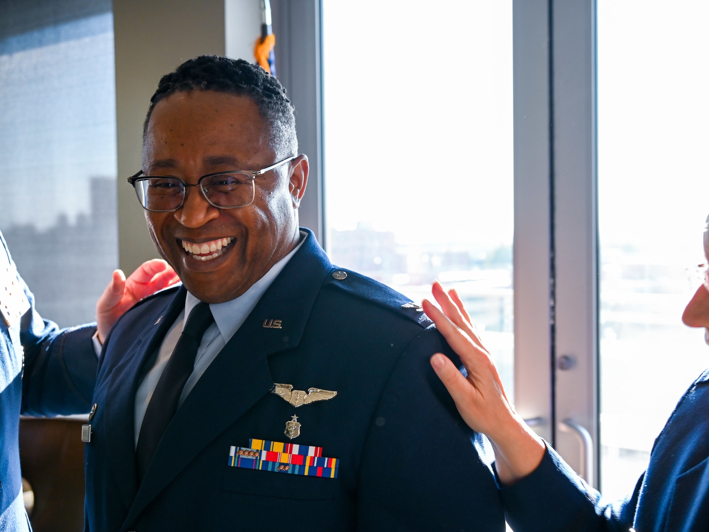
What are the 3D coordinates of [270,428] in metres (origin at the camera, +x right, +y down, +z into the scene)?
(-0.14, 0.26, 0.98)

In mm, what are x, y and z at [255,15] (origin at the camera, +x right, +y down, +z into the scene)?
(-360, -915, 2212)

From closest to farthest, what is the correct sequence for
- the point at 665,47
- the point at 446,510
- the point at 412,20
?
the point at 446,510 < the point at 665,47 < the point at 412,20

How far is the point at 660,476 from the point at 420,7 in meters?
1.65

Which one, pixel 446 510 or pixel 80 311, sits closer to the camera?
pixel 446 510

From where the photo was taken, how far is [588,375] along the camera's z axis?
5.80 ft

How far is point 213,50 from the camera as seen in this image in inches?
84.0

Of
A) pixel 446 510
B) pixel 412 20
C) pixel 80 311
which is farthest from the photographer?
pixel 80 311

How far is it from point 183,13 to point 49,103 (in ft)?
3.25

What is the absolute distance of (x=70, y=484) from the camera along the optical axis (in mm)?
1778

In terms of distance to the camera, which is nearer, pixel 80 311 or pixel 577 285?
pixel 577 285

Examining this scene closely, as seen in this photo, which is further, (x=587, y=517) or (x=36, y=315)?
(x=36, y=315)

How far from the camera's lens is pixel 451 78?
2.01 metres

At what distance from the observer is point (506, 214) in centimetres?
191

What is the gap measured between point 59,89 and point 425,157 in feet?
5.78

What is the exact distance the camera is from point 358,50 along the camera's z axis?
88.6 inches

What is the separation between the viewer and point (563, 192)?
1.77 metres

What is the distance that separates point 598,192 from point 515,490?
1.07 metres

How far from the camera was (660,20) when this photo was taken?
1651 mm

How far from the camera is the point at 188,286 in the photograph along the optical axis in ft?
3.67

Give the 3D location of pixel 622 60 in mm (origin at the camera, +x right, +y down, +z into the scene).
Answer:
(761, -583, 1694)

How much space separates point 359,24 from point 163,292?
4.38ft

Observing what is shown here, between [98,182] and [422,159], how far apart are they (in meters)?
1.47
